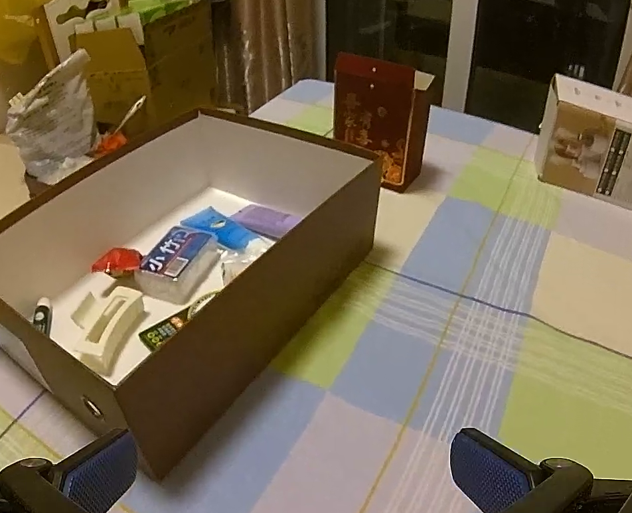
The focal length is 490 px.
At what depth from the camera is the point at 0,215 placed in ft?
3.614

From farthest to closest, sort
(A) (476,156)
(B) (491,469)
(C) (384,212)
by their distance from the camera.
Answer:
1. (A) (476,156)
2. (C) (384,212)
3. (B) (491,469)

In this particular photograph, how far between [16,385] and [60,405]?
0.187 feet

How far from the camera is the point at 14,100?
1064 mm

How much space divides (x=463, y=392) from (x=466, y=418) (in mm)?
27

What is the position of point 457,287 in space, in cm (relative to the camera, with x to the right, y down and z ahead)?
(14.7, 3.0, 50.2)

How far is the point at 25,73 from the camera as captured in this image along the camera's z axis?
4.727ft

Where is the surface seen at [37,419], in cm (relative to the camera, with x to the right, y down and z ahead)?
(-23.8, 13.5, 35.9)

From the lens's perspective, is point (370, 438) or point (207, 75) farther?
point (207, 75)

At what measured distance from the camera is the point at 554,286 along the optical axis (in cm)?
50.6

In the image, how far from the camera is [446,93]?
72.45 inches

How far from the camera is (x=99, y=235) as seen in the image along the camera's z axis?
19.82 inches

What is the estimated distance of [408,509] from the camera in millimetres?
317

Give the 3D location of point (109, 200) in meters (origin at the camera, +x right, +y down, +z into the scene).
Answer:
(-0.220, -0.064, 0.501)

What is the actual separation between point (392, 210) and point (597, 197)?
12.92 inches

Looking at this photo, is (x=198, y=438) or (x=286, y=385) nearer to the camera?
(x=198, y=438)

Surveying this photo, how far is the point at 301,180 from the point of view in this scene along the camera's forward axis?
546 mm

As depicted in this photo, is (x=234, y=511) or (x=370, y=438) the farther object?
(x=370, y=438)

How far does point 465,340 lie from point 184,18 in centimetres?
129.1

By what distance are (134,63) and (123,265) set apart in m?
0.957

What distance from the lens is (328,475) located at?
338mm

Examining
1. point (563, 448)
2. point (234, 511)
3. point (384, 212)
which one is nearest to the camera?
point (234, 511)

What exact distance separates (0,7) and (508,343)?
5.468ft
